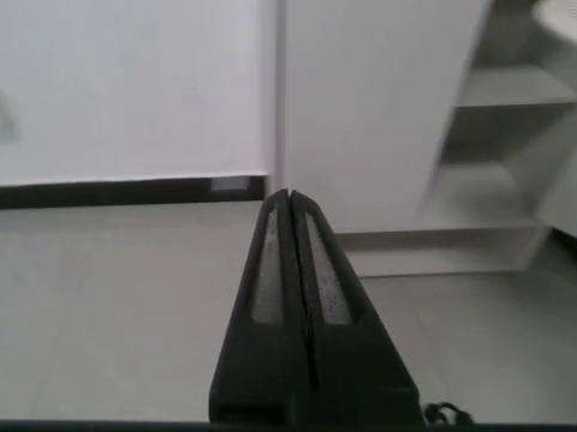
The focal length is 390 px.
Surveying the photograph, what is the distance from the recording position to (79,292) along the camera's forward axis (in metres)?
0.703

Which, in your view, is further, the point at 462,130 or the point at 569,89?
the point at 462,130

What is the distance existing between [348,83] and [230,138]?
36.5cm

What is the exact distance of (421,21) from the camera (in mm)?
453

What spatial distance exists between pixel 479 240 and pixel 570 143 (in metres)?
0.238

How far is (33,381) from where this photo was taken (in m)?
0.590

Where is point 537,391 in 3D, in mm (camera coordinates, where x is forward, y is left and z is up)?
(620, -378, -269)

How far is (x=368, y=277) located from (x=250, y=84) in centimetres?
42.7

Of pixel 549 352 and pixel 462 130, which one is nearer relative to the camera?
pixel 549 352

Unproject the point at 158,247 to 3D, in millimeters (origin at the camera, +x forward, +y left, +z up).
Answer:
(782, 267, -65)

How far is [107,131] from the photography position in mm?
756

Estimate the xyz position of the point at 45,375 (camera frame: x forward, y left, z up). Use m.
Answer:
(0.597, 0.394, -0.258)

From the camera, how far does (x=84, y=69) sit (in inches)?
26.65

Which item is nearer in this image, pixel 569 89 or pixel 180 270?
pixel 569 89

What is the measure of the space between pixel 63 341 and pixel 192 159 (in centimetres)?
42.3

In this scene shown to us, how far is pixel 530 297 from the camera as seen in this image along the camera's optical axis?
0.752 metres

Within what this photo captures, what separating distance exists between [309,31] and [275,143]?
0.489 feet

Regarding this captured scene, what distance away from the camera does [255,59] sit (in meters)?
0.703

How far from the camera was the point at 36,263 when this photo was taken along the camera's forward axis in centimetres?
74.1

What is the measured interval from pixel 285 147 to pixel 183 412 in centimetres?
41.8

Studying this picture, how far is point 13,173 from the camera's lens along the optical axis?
78.7 cm
